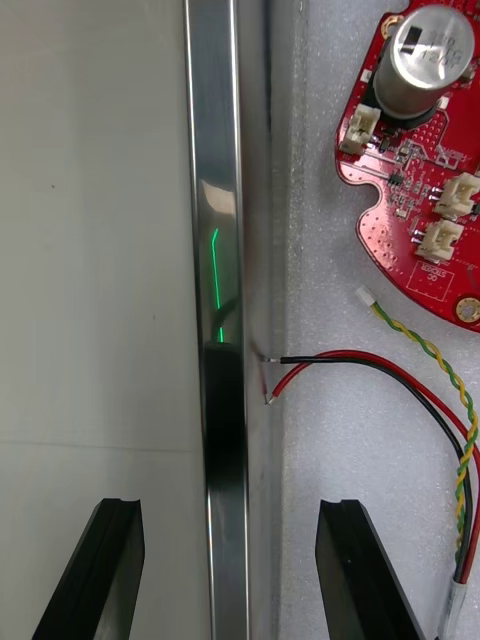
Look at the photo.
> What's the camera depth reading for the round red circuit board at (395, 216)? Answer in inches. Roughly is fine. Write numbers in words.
four inches
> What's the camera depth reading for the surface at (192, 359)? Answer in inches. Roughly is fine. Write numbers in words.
five inches
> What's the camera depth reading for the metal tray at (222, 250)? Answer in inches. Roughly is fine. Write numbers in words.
four inches
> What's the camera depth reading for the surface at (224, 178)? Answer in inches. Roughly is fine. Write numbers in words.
three inches
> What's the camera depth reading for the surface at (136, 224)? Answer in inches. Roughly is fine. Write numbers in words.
five inches
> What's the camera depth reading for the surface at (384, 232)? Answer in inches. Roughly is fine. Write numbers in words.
four inches
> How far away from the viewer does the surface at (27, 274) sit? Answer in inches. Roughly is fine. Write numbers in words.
five inches
